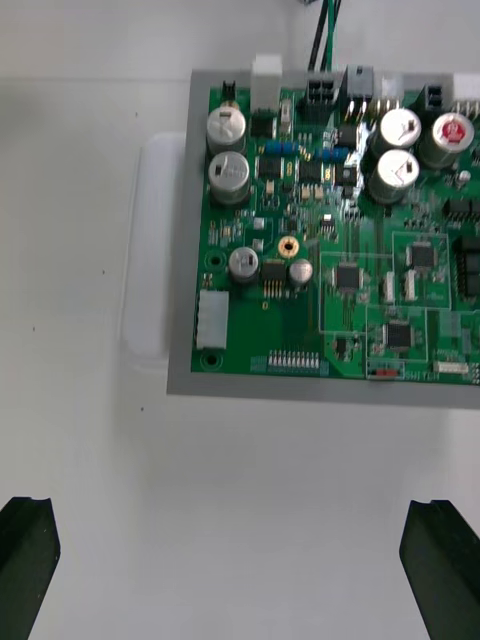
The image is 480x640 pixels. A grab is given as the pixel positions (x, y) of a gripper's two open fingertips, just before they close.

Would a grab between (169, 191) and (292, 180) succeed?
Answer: Yes

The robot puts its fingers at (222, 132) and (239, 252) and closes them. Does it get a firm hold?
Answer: No

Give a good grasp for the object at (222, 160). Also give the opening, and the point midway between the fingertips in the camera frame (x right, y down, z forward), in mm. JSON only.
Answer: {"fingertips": [[186, 188], [274, 179]], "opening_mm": 40, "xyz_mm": [-2, -62, 178]}

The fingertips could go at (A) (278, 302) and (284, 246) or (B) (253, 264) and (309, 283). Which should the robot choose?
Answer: A

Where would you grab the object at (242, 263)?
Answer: [[263, 311], [274, 237]]

